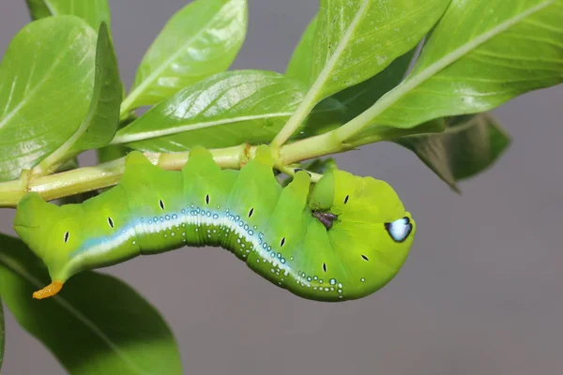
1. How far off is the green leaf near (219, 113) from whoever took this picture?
12.8 cm
